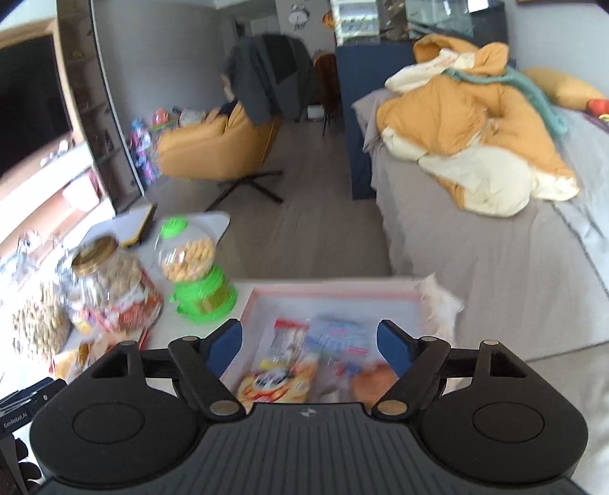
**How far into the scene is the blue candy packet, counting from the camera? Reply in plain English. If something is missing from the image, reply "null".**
0.309 metres or so.

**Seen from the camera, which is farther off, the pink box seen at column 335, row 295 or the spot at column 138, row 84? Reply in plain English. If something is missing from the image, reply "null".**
Farther: the spot at column 138, row 84

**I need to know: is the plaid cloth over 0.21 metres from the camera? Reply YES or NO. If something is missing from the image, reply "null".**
null

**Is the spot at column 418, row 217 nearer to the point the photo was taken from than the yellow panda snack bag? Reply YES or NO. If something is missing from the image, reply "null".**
NO

